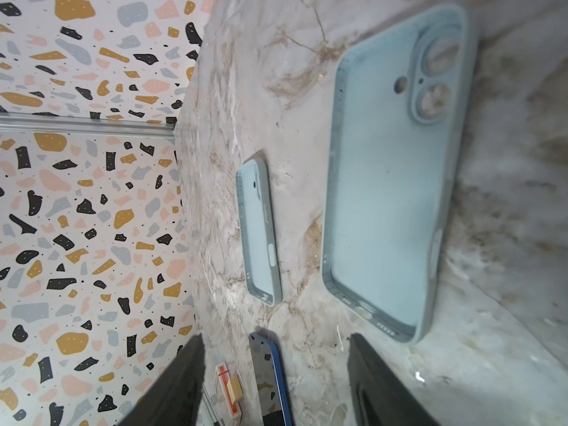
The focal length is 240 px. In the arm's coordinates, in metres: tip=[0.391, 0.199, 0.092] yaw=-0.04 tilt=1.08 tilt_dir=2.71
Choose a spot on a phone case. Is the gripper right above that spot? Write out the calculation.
Phone case: pixel (391, 191)
Where the gripper would land: (399, 300)
Gap right in the image ≈ -0.008 m
Gap up in the image ≈ 0.056 m
Image right, in the arm's axes = (cos(yaw), sin(yaw)) = (cos(-0.04), sin(-0.04)) = (0.999, -0.040)
Image up, in the arm's axes = (-sin(yaw), cos(yaw)) = (0.040, 0.999)
Move = gap right × image right + gap up × image up = -0.008 × (0.999, -0.040) + 0.056 × (0.040, 0.999) = (-0.006, 0.056) m
Target = tip + move = (0.391, 0.199) + (-0.006, 0.056) = (0.385, 0.255) m
Distance to move = √((-0.006)² + 0.056²) = 0.056 m
Lined up (within 0.02 m)? 0.056 ≥ 0.02, so no
